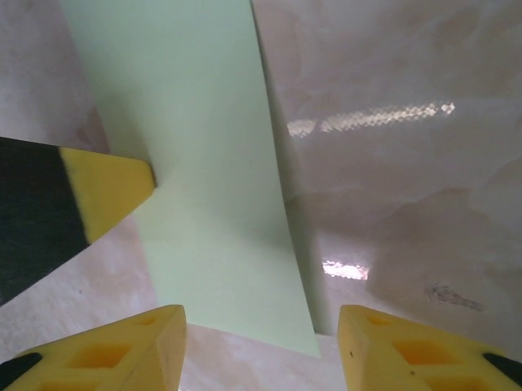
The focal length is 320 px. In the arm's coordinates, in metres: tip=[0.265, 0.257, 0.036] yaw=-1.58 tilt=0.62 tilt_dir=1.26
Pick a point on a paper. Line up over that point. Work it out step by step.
Paper: pixel (173, 68)
Spot straight below the gripper: (304, 281)
Gap right in the image ~ -0.056 m
Gap up in the image ~ 0.073 m
Image right, in the arm's axes = (cos(yaw), sin(yaw)) = (cos(-1.58), sin(-1.58)) = (-0.009, -1.000)
Image up, in the arm's axes = (-sin(yaw), cos(yaw)) = (1.000, -0.009)
Move = gap right * image right + gap up * image up = -0.056 * (-0.009, -1.000) + 0.073 * (1.000, -0.009) = (0.074, 0.055) m
New position = tip + move = (0.265, 0.257) + (0.074, 0.055) = (0.339, 0.312) m
Distance to move = sqrt(0.074**2 + 0.055**2) = 0.092 m
Lined up before moving (within 0.02 m)? 0.092 >= 0.02, so no
